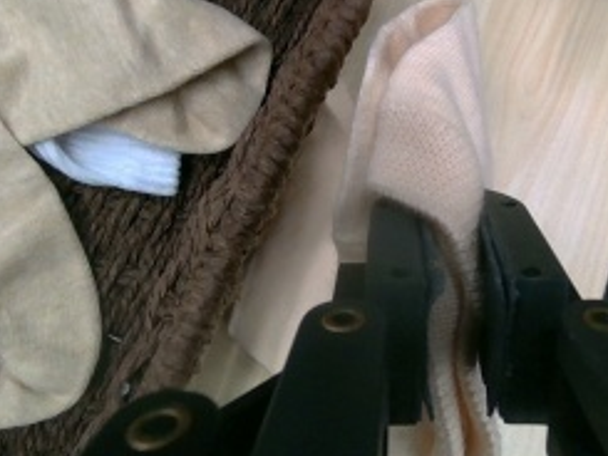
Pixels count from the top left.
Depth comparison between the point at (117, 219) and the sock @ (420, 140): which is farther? the point at (117, 219)
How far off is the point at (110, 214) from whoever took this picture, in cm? ~21.0 cm
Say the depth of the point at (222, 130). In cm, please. ~20.3 cm
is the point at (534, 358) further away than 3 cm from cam yes
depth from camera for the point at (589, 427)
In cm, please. ~6.1 cm
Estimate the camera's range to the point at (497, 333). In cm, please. ~7.8 cm
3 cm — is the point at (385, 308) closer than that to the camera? no
